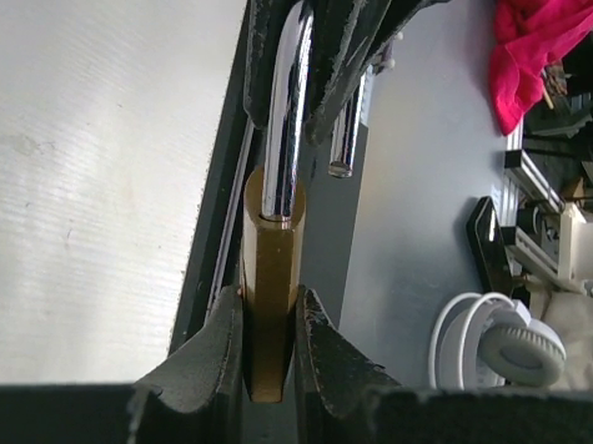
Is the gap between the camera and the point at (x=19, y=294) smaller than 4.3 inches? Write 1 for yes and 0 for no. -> 0
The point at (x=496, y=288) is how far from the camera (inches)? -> 27.2
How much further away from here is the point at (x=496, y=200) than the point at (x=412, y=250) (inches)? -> 8.2
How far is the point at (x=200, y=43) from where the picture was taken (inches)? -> 13.0
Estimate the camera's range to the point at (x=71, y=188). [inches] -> 10.1
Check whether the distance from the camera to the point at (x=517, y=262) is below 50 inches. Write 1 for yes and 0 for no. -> 1
